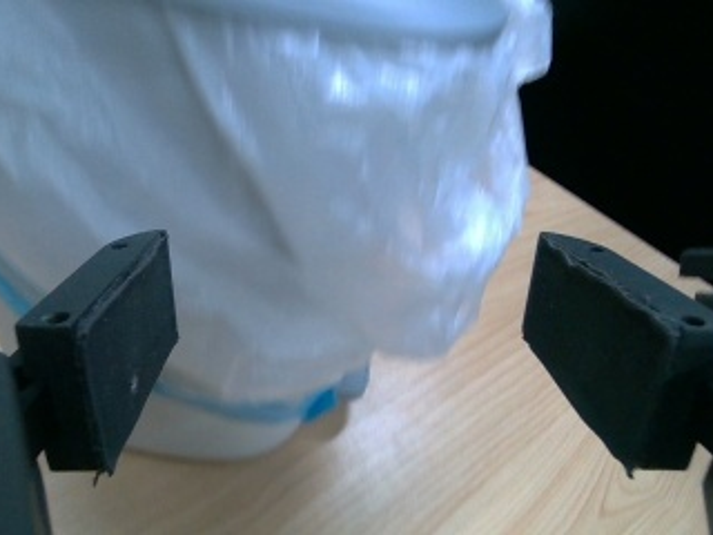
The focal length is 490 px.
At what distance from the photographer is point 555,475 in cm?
32.6

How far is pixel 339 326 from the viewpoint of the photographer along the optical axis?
0.16 m

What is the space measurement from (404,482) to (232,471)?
0.336ft

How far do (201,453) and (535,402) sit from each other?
24.4cm

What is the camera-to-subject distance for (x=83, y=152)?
0.364 ft

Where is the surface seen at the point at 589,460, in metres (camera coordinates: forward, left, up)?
(0.343, -0.159, -0.133)

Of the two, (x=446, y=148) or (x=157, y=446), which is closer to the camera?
(x=446, y=148)

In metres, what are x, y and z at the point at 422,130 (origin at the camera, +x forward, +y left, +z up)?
(0.125, -0.016, 0.035)

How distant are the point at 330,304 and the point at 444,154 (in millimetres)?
56

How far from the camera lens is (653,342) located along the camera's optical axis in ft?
0.25

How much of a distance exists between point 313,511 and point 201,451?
2.76 inches

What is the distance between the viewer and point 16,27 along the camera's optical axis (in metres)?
0.10

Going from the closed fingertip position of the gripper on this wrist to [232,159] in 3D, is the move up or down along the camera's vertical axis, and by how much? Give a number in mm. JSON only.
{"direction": "up", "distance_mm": 29}

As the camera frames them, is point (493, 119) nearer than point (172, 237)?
No

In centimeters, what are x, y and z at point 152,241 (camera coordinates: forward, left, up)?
(9.2, 4.0, 0.5)

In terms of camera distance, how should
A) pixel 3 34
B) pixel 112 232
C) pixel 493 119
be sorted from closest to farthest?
pixel 3 34, pixel 112 232, pixel 493 119

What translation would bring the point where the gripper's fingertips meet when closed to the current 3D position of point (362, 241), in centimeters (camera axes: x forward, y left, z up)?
(2.1, 0.0, 0.9)

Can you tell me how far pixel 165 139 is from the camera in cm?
11.4

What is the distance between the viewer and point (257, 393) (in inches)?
6.71

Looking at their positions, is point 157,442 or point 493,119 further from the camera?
point 157,442

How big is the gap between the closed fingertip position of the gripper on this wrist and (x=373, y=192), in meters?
0.03

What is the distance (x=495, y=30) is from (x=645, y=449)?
11.5cm

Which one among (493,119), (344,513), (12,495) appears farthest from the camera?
(344,513)

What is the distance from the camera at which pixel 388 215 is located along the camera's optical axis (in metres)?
0.13

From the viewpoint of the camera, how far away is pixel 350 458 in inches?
11.60

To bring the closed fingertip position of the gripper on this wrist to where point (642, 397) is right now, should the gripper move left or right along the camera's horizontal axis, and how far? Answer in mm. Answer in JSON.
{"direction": "right", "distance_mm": 43}

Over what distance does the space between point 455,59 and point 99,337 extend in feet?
0.35
